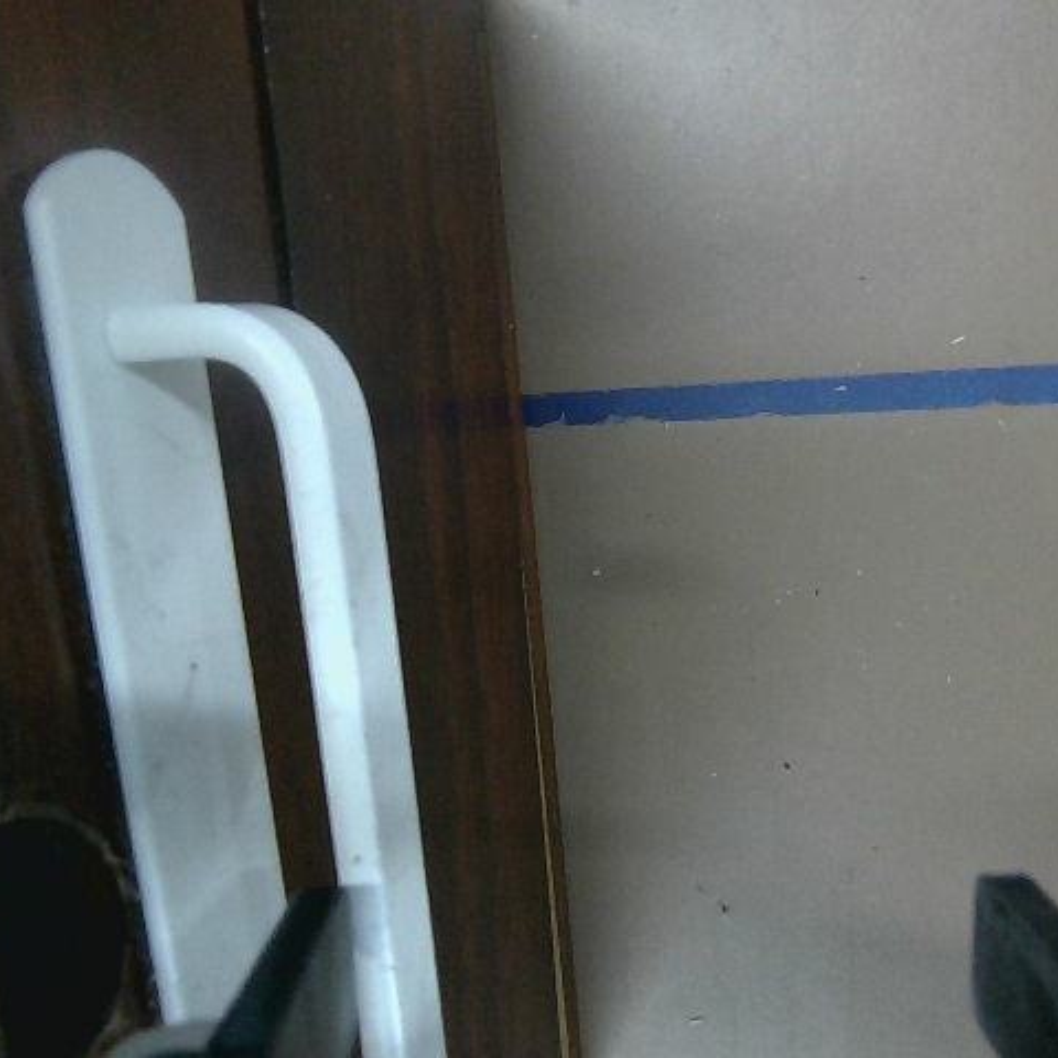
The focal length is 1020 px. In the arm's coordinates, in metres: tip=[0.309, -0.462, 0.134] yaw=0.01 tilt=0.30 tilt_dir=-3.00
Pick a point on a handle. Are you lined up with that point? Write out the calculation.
Handle: pixel (131, 336)
Spot straight below the gripper: (767, 666)
Gap right in the picture ≈ -0.064 m
Gap up in the picture ≈ 0.089 m
Picture right, in the arm's axes = (cos(yaw), sin(yaw)) = (cos(0.01), sin(0.01)) = (1.000, 0.010)
Picture up, in the arm's axes = (-sin(yaw), cos(yaw)) = (-0.010, 1.000)
Move = gap right × picture right + gap up × picture up = -0.064 × (1.000, 0.010) + 0.089 × (-0.010, 1.000) = (-0.065, 0.088) m
Goal = tip + move = (0.309, -0.462) + (-0.065, 0.088) = (0.244, -0.374) m
Length of the move = √((-0.065)² + 0.088²) = 0.109 m
Lined up (within 0.02 m)? 0.109 ≥ 0.02, so no
